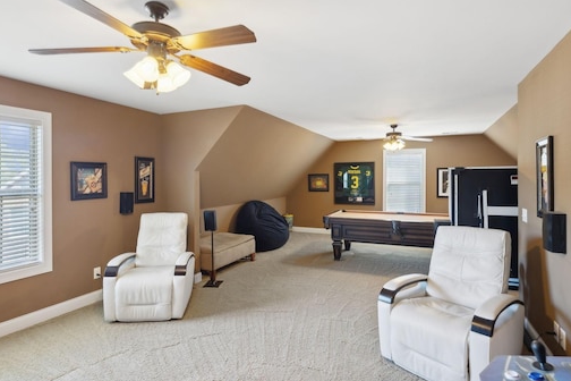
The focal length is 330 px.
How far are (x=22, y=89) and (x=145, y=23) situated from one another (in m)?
2.45

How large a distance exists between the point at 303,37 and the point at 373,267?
13.7 feet

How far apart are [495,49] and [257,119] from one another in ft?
10.2

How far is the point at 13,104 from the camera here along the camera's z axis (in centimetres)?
318

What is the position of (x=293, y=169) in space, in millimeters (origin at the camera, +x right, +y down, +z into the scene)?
(199, -499, 7746)

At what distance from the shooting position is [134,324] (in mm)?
3362

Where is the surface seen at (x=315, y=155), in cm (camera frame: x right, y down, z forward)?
(74, -86, 810)

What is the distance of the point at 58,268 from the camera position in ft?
11.8

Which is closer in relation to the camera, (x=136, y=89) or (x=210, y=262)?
(x=136, y=89)

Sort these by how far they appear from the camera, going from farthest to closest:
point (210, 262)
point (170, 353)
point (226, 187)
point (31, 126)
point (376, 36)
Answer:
1. point (226, 187)
2. point (210, 262)
3. point (31, 126)
4. point (170, 353)
5. point (376, 36)

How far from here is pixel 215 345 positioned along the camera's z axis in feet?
9.72

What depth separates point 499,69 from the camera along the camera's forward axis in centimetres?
301

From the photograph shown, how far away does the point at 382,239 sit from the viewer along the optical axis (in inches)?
215

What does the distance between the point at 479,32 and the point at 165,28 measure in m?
2.05

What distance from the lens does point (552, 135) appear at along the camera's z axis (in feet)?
8.16

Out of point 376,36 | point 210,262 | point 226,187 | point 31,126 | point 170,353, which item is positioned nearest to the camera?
point 376,36

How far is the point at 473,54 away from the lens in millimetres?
2666

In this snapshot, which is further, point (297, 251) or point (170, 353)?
point (297, 251)

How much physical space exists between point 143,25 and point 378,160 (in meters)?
7.00

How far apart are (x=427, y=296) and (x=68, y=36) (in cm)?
355

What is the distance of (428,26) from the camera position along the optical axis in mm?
2154

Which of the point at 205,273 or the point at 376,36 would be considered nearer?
the point at 376,36

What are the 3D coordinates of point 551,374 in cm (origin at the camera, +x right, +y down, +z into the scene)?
(102, 71, 127)
